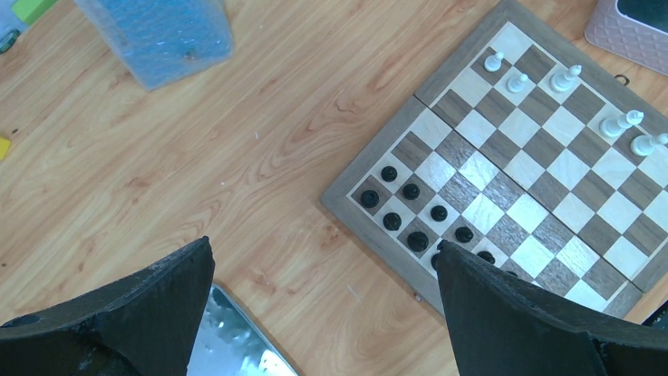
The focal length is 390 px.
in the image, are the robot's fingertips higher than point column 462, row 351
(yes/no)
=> yes
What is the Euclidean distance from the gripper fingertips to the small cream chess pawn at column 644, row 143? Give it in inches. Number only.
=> 15.1
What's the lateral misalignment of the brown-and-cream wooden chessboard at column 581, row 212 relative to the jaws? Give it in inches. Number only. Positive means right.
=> +9.6
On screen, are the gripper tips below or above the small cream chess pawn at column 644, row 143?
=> below
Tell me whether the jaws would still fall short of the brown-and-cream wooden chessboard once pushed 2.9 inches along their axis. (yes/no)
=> yes
